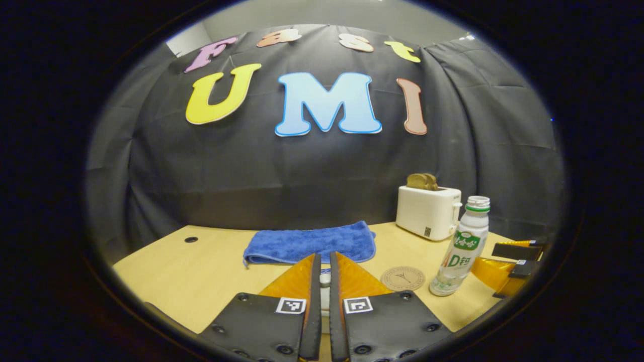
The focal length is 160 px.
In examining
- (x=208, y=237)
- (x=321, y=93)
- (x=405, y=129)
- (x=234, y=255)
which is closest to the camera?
(x=234, y=255)

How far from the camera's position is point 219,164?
531 millimetres

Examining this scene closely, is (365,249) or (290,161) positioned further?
(290,161)

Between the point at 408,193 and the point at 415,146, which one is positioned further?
the point at 415,146

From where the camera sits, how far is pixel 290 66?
0.546 meters

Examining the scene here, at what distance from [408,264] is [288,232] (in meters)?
0.388

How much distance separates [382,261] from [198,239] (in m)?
0.636

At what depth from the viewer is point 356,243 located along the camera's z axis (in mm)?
421

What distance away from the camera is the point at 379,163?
0.611 m

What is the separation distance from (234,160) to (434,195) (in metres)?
0.699

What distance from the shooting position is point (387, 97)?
607mm

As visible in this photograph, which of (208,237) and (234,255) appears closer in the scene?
(234,255)

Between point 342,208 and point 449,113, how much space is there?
2.960 feet

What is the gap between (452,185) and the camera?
67.1 cm

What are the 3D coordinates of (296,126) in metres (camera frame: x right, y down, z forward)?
(-0.109, -0.247, 0.563)

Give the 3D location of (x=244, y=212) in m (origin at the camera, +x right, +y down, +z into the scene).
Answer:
(-0.314, 0.121, 0.565)

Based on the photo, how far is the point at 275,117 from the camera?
553 millimetres

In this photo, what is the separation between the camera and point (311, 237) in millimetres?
478

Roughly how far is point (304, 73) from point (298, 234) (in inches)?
29.65

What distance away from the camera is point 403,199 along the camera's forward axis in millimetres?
567

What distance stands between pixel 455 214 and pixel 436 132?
1.691ft

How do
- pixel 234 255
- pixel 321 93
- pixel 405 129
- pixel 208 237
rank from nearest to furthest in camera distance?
1. pixel 234 255
2. pixel 208 237
3. pixel 321 93
4. pixel 405 129

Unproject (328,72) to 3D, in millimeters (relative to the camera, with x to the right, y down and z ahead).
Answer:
(13, -579, 569)
